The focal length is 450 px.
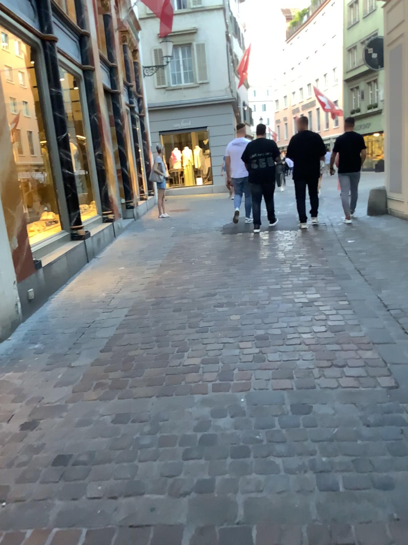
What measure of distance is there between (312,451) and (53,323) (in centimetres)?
274

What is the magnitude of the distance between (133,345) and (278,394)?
1283 millimetres

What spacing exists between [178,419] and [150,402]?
258mm

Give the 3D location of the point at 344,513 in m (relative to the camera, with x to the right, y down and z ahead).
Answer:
(0.50, 0.87, 1.59)

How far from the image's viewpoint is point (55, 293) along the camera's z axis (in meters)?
4.95

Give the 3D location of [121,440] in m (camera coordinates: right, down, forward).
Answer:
(-0.39, 0.83, 2.15)

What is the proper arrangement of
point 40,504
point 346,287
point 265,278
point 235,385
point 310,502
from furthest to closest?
1. point 265,278
2. point 346,287
3. point 235,385
4. point 40,504
5. point 310,502

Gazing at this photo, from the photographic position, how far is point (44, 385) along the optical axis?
2826mm

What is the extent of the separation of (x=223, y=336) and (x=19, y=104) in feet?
10.2

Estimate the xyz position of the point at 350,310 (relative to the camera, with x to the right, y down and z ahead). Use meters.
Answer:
(1.16, 0.35, 3.53)

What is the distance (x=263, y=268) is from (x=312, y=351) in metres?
2.17

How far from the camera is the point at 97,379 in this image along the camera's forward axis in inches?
111

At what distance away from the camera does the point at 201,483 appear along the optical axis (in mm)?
1802

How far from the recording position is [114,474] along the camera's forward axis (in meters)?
1.92

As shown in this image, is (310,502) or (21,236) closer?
(310,502)

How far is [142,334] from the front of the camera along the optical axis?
3.50m

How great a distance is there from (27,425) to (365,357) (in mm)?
1969

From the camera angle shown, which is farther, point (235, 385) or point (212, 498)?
point (235, 385)

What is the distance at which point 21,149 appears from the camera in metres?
4.45

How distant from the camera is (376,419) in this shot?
2.11 m

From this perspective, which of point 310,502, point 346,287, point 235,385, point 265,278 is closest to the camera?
point 310,502

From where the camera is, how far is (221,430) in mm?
2137
